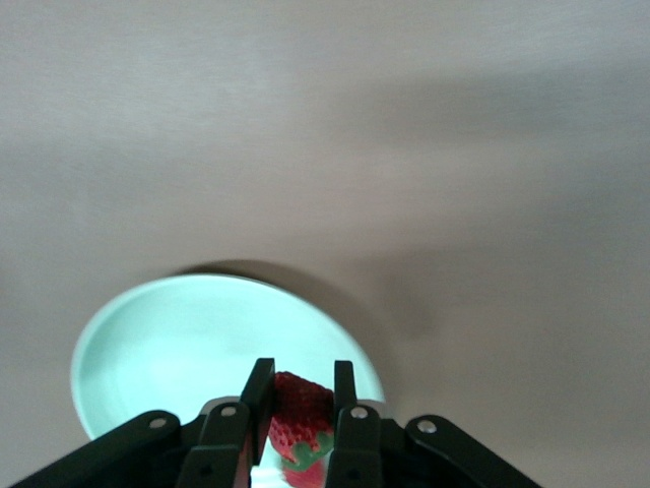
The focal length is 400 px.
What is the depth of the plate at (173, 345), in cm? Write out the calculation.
Physical size ≈ 17.2 cm
Edges: (72, 365), (346, 330)
Apparent size = √((346 − 72)² + (365 − 330)²) = 276 px
Depth = focal length × physical size ÷ apparent size = 400 × 17.2 ÷ 276 = 24.9 cm
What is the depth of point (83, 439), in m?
0.303
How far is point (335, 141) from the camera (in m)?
0.213
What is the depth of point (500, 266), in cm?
23.3
